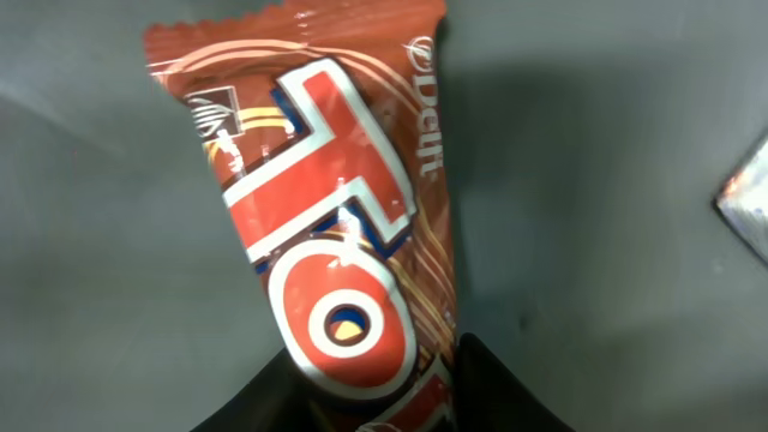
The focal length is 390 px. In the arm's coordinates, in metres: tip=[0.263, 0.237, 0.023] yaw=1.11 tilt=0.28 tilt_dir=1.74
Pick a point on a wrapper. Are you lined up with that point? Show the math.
Wrapper: pixel (303, 79)
Spot straight below the gripper: (380, 347)
Offset right in the picture: about -0.016 m
Offset up in the picture: about 0.062 m
Picture right, in the arm's axes = (cos(yaw), sin(yaw)) = (cos(1.11), sin(1.11)) = (0.445, 0.896)
Picture up, in the arm's axes = (-sin(yaw), cos(yaw)) = (-0.896, 0.445)
Move = offset right * picture right + offset up * picture up = -0.016 * (0.445, 0.896) + 0.062 * (-0.896, 0.445) = (-0.063, 0.013) m
Goal = tip + move = (0.263, 0.237) + (-0.063, 0.013) = (0.200, 0.250) m
Length of the move = sqrt((-0.063)^2 + 0.013^2) = 0.064 m
Lined up (within 0.02 m)? 0.064 >= 0.02, so no
